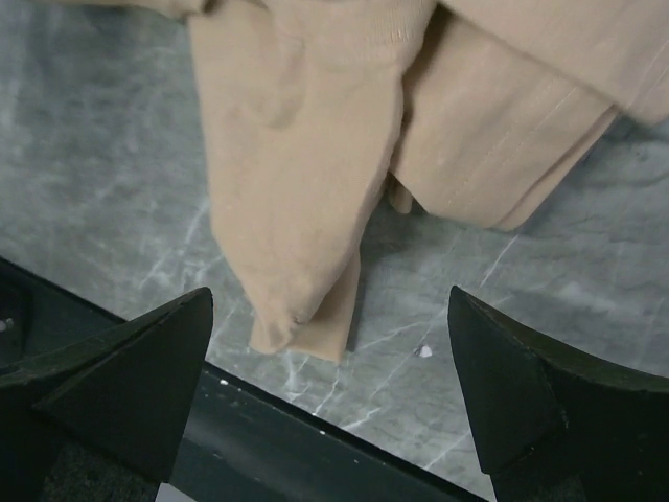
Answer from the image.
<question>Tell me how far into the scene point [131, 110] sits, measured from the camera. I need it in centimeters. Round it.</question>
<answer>28 centimeters.</answer>
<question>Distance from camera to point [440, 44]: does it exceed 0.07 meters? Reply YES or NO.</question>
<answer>YES.</answer>
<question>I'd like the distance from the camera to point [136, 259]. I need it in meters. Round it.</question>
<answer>0.30 meters.</answer>
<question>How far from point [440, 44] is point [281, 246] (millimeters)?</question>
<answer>107 millimeters.</answer>
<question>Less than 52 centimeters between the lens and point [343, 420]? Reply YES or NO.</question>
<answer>YES.</answer>
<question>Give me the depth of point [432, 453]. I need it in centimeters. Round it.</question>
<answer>24 centimeters.</answer>
